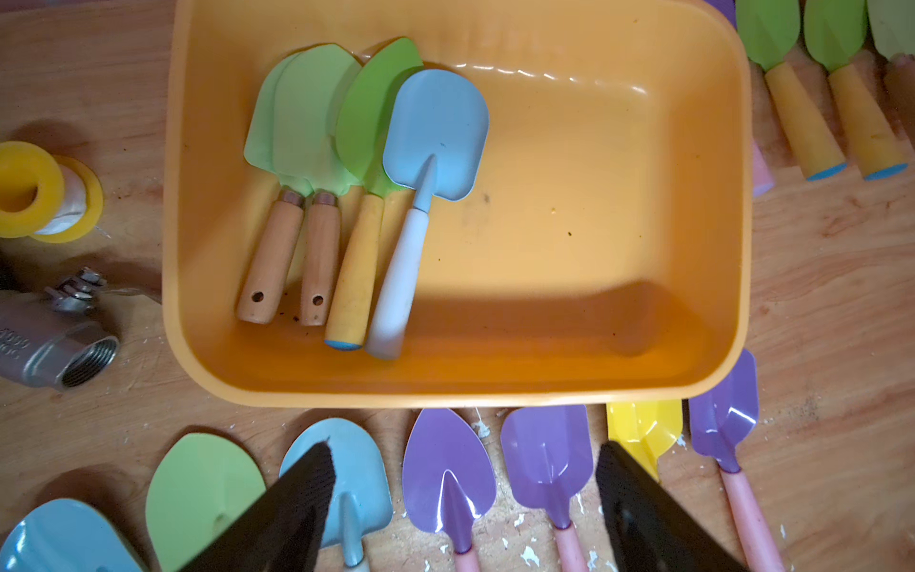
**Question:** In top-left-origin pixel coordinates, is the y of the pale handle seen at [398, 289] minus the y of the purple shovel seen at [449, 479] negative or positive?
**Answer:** negative

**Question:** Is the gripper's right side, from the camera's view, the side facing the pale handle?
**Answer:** no

